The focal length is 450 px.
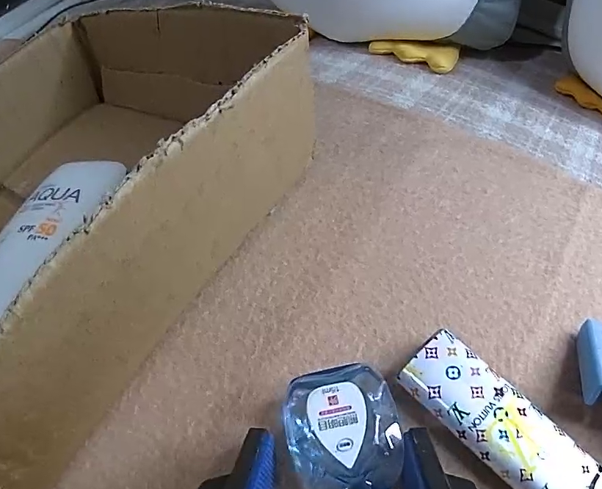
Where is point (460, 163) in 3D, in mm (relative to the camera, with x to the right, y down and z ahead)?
(70, -38, 191)

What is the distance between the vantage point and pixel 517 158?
0.191 m

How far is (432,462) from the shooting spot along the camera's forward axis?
90mm

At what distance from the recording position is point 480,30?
0.786 feet

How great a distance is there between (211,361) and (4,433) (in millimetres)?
71

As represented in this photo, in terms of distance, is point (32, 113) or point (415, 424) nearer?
point (415, 424)

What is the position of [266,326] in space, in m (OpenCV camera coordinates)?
(-0.012, 0.027, 0.147)

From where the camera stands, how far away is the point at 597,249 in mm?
157

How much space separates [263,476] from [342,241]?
0.093 m

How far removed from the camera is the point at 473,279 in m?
0.152

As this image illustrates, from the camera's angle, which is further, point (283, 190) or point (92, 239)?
point (283, 190)

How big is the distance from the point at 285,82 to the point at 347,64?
138 mm

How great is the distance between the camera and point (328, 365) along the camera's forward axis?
0.446 feet

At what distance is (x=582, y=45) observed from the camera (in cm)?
20.7

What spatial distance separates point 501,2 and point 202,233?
22.3 cm

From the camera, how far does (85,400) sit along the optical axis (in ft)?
0.368

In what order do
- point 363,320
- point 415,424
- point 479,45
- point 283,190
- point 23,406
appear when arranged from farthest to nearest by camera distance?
1. point 479,45
2. point 283,190
3. point 363,320
4. point 415,424
5. point 23,406
